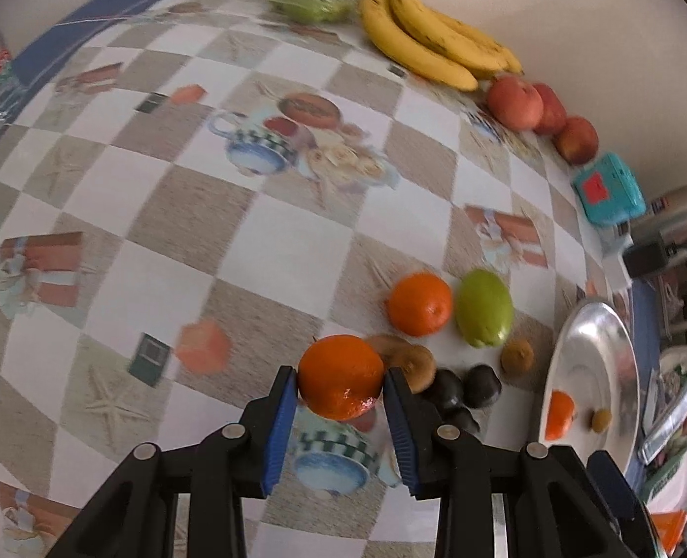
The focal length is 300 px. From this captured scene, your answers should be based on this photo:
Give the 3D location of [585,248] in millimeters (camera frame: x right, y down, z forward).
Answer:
(295, -41, 283)

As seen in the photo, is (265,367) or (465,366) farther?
(465,366)

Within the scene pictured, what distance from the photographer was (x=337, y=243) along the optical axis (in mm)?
187

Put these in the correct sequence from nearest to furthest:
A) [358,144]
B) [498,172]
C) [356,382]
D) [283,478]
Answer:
[356,382] < [283,478] < [358,144] < [498,172]

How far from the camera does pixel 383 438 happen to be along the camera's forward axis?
0.515 feet

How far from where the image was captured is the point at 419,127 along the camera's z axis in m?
0.24

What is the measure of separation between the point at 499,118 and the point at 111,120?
403 mm

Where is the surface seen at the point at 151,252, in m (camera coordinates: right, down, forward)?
(-0.113, -0.017, 0.152)

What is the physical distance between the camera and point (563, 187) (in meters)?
0.31

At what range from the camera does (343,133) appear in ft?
0.71

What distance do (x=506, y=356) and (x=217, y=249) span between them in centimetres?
20.3

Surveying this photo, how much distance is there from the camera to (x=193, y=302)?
0.497 ft

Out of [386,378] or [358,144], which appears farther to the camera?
[358,144]

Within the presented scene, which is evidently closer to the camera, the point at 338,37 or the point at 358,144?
the point at 358,144

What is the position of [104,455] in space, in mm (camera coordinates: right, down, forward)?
(-134, 96, 107)

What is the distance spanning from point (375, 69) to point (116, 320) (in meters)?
0.32

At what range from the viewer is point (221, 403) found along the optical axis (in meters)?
0.14

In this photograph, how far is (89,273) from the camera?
13.5 cm

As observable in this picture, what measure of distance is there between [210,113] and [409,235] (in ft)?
0.58

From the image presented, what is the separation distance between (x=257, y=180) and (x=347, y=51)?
0.676 ft

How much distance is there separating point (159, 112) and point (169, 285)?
14.9 centimetres

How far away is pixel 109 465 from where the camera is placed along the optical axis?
0.349ft

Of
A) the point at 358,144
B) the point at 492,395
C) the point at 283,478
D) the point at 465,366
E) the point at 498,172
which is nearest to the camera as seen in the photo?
the point at 283,478
